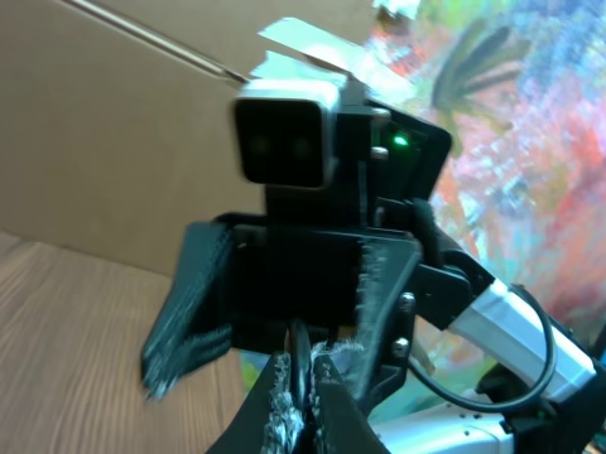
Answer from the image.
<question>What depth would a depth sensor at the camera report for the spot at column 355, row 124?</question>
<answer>0.169 m.</answer>
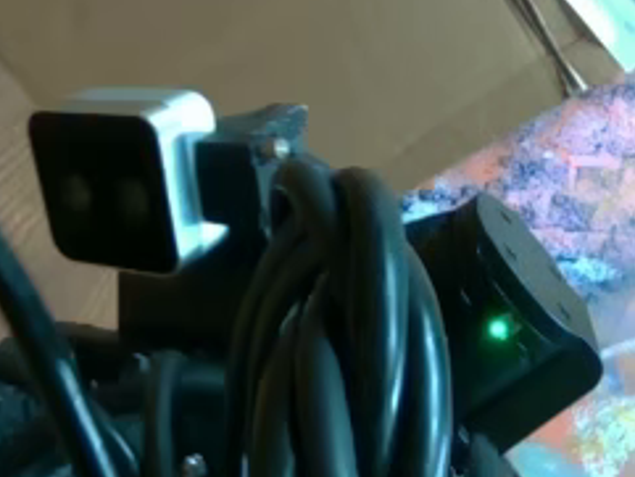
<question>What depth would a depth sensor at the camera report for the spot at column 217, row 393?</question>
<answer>0.189 m.</answer>
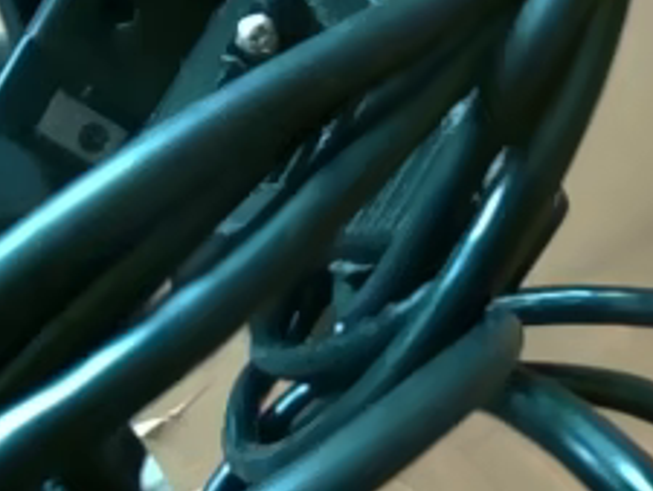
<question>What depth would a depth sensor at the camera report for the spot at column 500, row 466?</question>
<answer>0.783 m.</answer>
